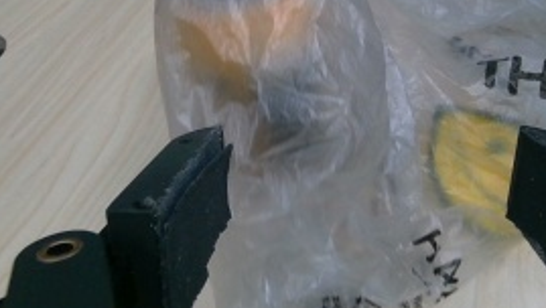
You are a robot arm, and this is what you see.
Is pixel x=1, y=209 or pixel x=538, y=157 the nearer one?
=> Pixel x=538, y=157.
Depth to pixel x=254, y=242, please.
=> 0.171 metres.
Depth reading at pixel x=47, y=146?
=> 0.319 metres.
